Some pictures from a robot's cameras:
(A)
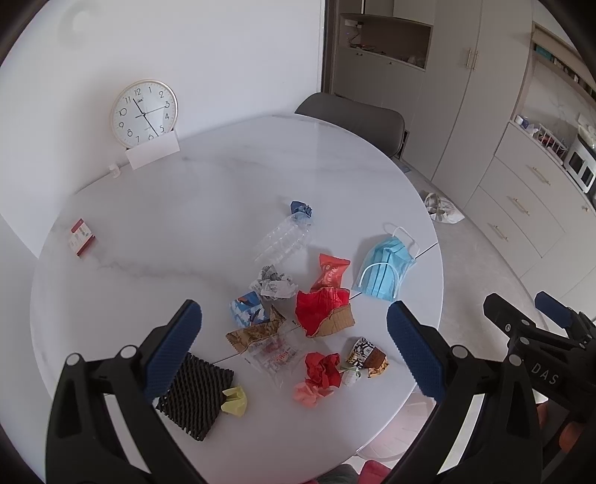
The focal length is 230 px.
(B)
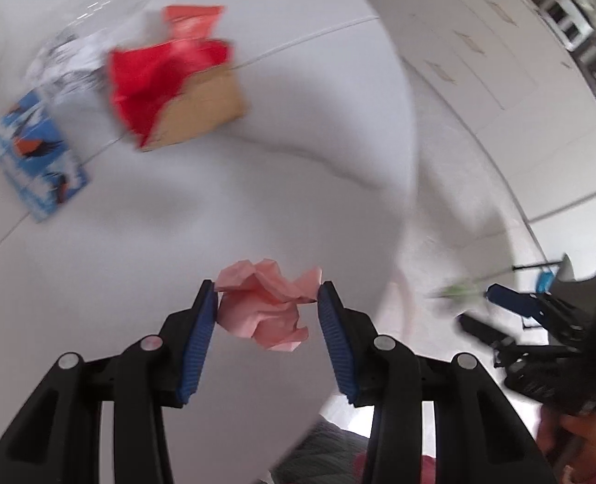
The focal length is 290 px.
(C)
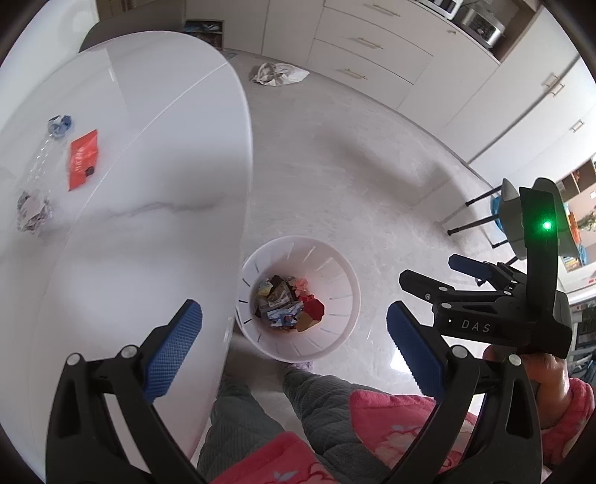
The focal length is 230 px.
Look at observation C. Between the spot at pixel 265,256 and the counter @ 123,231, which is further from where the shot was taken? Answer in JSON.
{"value": "spot at pixel 265,256"}

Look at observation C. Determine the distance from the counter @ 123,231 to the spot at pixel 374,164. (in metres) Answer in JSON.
{"value_m": 1.343}

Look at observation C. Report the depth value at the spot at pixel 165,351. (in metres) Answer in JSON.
{"value_m": 0.072}

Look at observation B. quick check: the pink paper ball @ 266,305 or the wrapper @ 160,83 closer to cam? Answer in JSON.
{"value": "pink paper ball"}

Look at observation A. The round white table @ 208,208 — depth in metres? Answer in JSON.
{"value_m": 0.530}

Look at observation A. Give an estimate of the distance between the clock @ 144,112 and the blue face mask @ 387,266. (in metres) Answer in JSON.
{"value_m": 0.874}

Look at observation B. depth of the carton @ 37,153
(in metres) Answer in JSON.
{"value_m": 0.123}

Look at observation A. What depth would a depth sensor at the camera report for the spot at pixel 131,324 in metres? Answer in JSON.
{"value_m": 0.348}

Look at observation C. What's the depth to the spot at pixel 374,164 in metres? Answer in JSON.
{"value_m": 1.262}

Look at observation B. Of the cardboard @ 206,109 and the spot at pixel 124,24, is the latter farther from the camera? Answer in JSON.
{"value": true}

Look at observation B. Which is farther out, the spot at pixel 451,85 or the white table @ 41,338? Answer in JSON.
{"value": "spot at pixel 451,85"}

